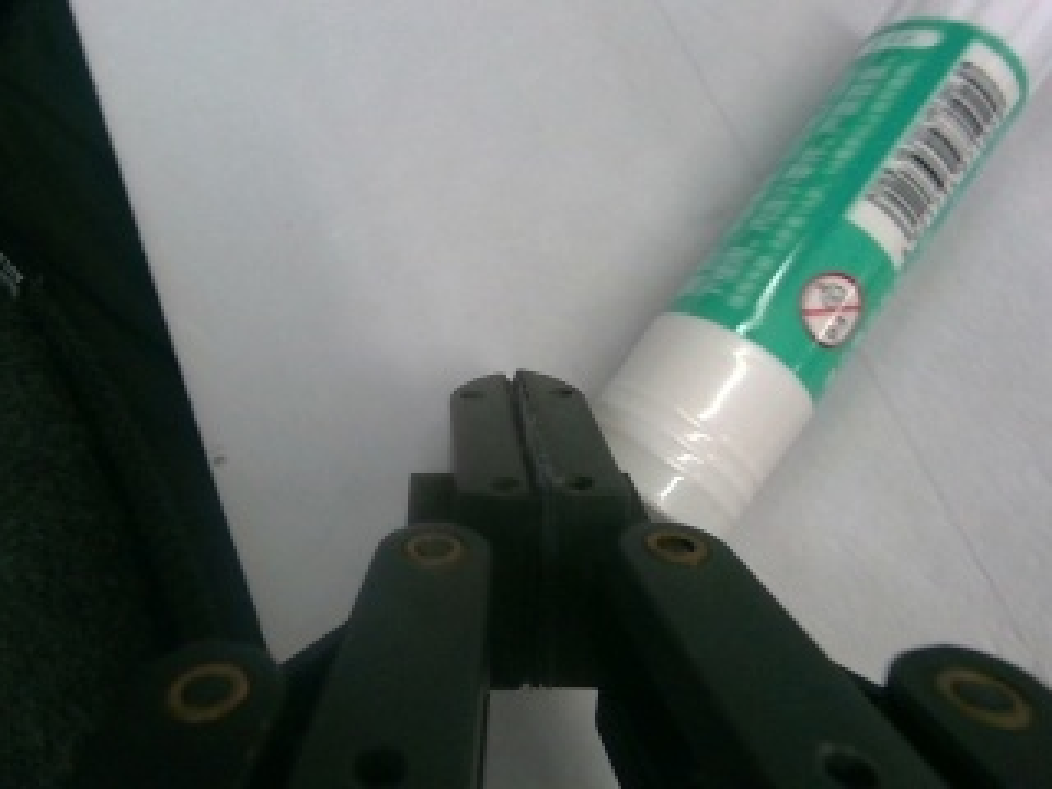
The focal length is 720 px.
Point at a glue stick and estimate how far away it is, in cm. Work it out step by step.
Position in the image: (705, 402)
Opposite edges: (767, 186), (895, 279)
Apparent size = √((895 − 767)² + (279 − 186)²) = 158 px
Actual size ≈ 2.1 cm
Distance = focal length × actual size ÷ apparent size = 720 × 2.1 ÷ 158 = 9.6 cm
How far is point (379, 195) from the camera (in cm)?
13.2
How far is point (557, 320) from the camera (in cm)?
12.3
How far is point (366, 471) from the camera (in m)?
0.123
